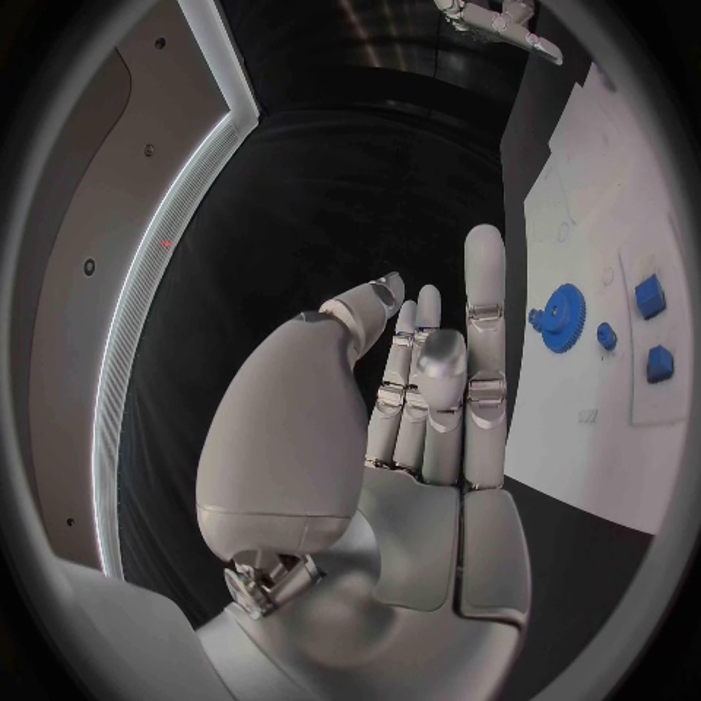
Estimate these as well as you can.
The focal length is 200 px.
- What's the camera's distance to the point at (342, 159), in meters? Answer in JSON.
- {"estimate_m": 0.692}
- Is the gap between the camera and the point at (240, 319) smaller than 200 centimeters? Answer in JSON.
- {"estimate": true}
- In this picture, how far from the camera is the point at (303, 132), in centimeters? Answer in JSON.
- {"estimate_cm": 77.4}
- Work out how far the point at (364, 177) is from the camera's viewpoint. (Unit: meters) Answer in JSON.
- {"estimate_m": 0.660}
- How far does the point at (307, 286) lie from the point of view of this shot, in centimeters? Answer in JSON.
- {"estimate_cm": 62.9}
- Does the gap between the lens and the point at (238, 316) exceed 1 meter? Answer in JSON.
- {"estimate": false}
